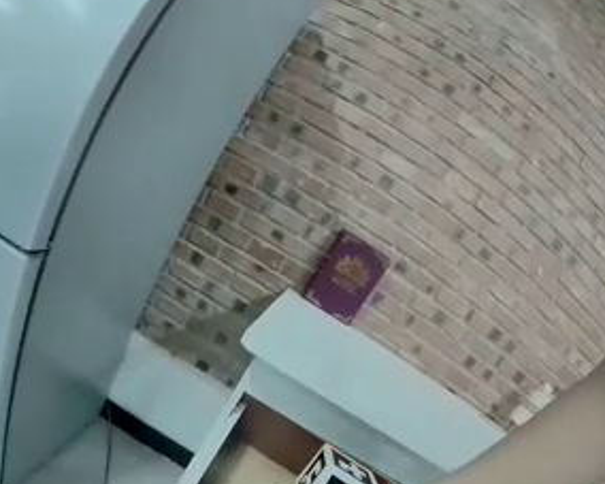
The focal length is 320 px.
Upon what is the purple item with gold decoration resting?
The purple item is resting on top of the white cabinet, against the brick-patterned wall.
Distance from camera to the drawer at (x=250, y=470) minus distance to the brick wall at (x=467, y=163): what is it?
-51.6 centimeters
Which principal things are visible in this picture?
Brick-patterned wall, grey appliance, white cabinet, open drawer, purple book-like item, black-and-white patterned object
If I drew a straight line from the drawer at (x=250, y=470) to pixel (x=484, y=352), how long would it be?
83.2 centimeters
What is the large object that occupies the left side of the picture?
A grey appliance resembling a refrigerator
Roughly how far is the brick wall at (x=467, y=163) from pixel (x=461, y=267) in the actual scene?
30.5 centimeters
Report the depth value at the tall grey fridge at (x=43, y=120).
35.3 centimeters
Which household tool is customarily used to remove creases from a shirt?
A clothes iron
